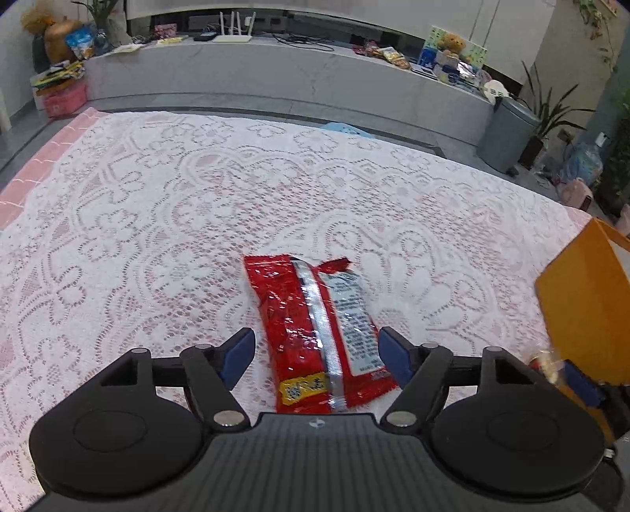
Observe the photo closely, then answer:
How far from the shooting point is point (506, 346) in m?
0.215

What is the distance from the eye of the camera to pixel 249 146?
329 mm

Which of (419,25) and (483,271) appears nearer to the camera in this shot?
(483,271)

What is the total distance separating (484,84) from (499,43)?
33.9cm

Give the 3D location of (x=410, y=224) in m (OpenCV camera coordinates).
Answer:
(0.097, -0.039, 0.288)

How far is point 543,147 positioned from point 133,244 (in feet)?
6.992

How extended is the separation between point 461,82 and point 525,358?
1588 mm

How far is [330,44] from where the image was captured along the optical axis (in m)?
1.281

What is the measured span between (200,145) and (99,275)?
0.654ft

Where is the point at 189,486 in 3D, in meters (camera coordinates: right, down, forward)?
(-0.024, 0.042, 0.040)

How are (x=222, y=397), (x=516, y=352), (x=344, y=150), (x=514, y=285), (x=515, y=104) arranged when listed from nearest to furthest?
(x=222, y=397), (x=516, y=352), (x=514, y=285), (x=344, y=150), (x=515, y=104)

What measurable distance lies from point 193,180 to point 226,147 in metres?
0.071

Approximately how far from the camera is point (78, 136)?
311 millimetres

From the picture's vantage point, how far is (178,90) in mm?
1286

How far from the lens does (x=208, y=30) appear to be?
1177 millimetres

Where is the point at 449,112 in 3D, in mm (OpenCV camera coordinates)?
(717, -799, 1300)

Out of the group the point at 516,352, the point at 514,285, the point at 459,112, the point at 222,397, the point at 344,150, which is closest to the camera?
the point at 222,397

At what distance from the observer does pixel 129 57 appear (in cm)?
107.4

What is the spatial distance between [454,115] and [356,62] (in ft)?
1.946

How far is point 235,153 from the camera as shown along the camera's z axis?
31.5cm

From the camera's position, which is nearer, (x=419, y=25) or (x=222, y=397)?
(x=222, y=397)

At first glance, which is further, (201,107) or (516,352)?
(201,107)

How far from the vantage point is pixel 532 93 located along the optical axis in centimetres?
123.3
